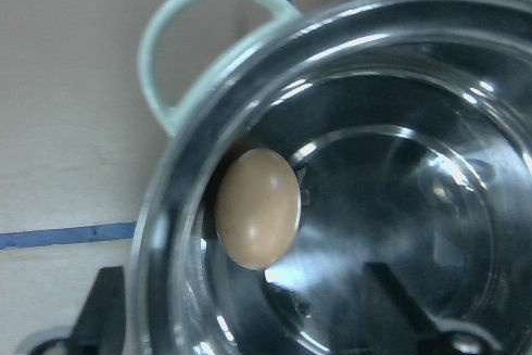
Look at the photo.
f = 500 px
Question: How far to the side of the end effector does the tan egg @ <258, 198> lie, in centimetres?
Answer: 1.4 cm right, approximately.

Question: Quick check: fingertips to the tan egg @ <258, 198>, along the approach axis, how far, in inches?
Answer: The tan egg @ <258, 198> is 3.3 in ahead.

